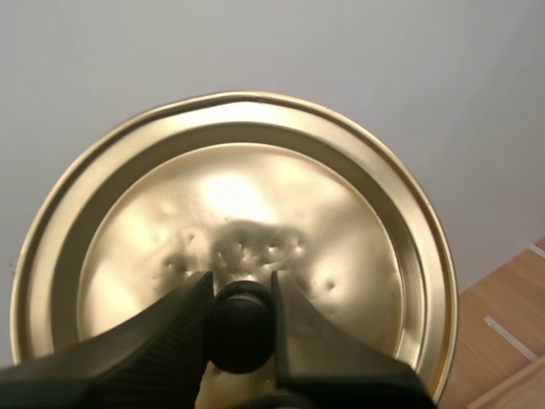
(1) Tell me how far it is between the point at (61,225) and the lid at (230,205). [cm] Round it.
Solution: about 7 cm
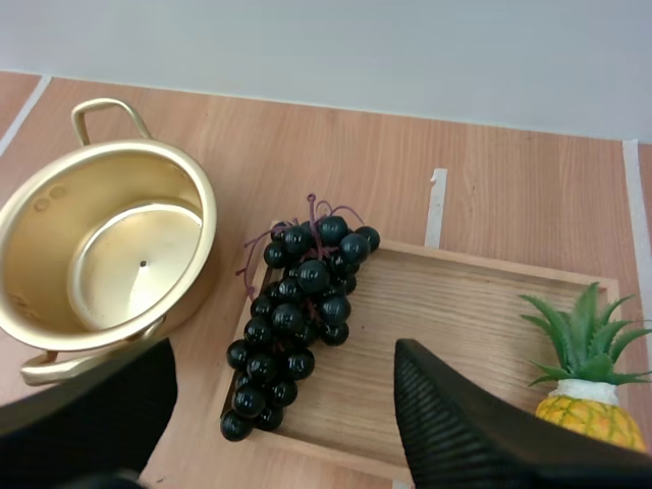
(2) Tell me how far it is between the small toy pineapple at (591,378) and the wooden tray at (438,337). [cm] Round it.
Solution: about 10 cm
